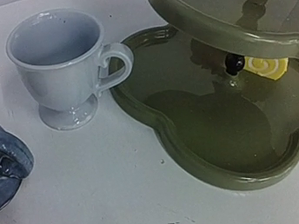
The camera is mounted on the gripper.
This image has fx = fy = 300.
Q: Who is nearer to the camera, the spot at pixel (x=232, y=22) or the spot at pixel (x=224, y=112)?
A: The spot at pixel (x=232, y=22)
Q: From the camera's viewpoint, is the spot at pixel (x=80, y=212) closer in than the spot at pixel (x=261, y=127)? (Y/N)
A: Y
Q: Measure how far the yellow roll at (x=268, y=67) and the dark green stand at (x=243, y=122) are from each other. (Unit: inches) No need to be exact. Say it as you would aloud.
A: Four inches
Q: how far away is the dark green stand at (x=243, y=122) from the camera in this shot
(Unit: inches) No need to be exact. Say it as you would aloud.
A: Twelve inches
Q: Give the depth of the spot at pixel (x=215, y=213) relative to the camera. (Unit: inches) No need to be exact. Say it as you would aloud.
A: Ten inches
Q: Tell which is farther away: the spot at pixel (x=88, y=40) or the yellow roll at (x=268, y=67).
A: The yellow roll at (x=268, y=67)
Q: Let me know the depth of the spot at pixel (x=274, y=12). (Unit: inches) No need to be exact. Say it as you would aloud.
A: Nine inches
